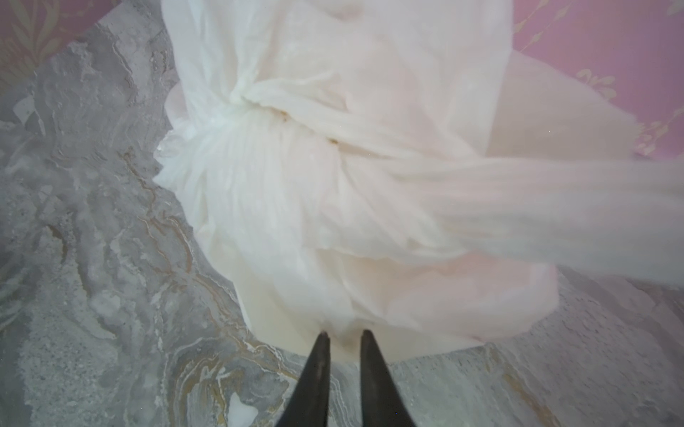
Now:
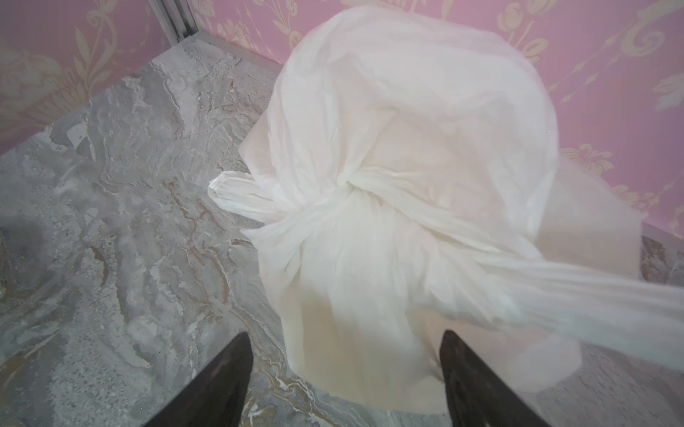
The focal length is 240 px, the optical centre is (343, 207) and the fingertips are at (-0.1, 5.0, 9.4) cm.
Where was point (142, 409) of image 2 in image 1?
[110, 378]
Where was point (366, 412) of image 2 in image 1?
[336, 368]
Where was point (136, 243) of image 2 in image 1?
[94, 218]
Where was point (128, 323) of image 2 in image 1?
[90, 297]
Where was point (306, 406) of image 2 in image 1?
[274, 366]
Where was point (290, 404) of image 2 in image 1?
[258, 365]
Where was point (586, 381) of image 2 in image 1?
[570, 326]
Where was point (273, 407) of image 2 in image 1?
[241, 369]
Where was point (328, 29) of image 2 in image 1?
out of view
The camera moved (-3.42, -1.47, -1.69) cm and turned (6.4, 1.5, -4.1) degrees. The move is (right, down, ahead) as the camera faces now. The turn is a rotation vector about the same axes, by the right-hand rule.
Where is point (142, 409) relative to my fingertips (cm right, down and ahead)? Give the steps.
Same point in image 1: (110, 378)
Lens distortion: small
Corrected for the turn = (110, 378) rotated by (-6.4, -1.5, 4.1) degrees = (61, 408)
Disparity in x = 61 - 142 = -81 px
Pixels from centre = 61 - 343 = -282 px
Depth = (focal length × move right - pixels from centre × move ahead) / disparity = (240 × (-3.42) - (-282) × (-1.69)) / (-81) = (-820.8 - 476.58) / (-81) = -1297.38 / (-81) = 16.0 cm
Right of the camera ≈ -13.5 cm
Down from the camera ≈ 12.6 cm
From the fingertips = (right, down, depth) - fingertips = (-13.5, 12.6, 16.0) - (-0.1, 5.0, 9.4) = (-13.4, 7.6, 6.6) cm
Between the fingers? no
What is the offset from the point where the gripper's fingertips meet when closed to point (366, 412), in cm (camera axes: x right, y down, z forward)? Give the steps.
Same point in image 1: (336, 368)
Lens distortion: small
Corrected for the turn = (336, 368) rotated by (-6.4, -1.5, 4.1) degrees = (315, 409)
Disparity in x = 315 - 366 = -51 px
Pixels from centre = 315 - 343 = -28 px
Depth = (focal length × move right - pixels from centre × move ahead) / disparity = (240 × (-3.42) - (-28) × (-1.69)) / (-51) = (-820.8 - 47.32) / (-51) = -868.12 / (-51) = 17.0 cm
Right of the camera ≈ 1.5 cm
Down from the camera ≈ 13.6 cm
From the fingertips = (right, down, depth) - fingertips = (1.5, 13.6, 17.0) - (-0.1, 5.0, 9.4) = (1.6, 8.6, 7.6) cm
Between the fingers? no
